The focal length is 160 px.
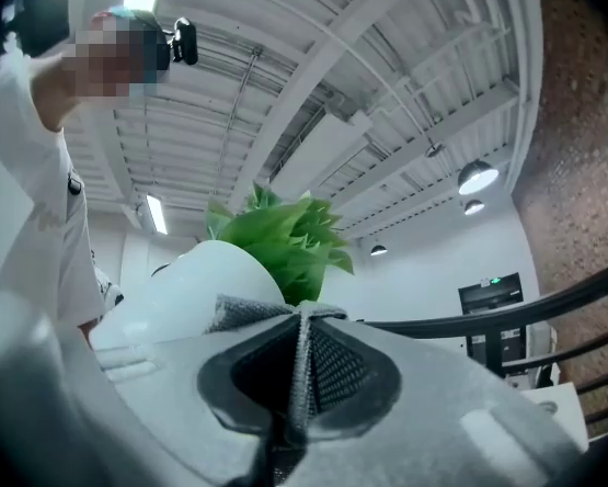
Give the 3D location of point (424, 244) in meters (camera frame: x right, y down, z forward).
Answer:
(3.921, 0.057, 4.701)

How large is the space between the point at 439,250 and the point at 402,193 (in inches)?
96.34

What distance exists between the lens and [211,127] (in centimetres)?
153.2

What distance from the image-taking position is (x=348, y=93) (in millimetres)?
1341

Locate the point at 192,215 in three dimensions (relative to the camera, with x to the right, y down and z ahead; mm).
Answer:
(-2511, -603, 3288)

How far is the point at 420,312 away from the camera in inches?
186.01

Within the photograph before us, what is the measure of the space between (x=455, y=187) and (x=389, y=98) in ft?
10.442

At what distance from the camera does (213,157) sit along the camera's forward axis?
1.970 m

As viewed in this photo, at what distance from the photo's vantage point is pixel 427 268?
4.611 m

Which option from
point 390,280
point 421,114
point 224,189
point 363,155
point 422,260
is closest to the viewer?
point 421,114

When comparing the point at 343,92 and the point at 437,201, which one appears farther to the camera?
the point at 437,201

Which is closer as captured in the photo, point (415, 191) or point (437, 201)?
point (415, 191)

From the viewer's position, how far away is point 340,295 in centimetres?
542.2

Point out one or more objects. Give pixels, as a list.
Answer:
- cloth (248,309)

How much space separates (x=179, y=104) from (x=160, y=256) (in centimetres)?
317.9

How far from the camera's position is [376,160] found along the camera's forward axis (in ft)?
7.965

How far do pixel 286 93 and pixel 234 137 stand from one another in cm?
91.0

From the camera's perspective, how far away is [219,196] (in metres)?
2.872
